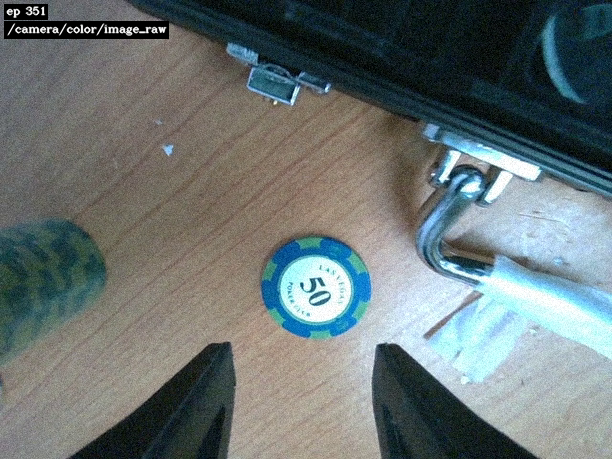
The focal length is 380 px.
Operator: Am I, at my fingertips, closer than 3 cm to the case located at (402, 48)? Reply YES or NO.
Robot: NO
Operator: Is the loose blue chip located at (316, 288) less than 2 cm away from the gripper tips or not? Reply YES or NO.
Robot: NO
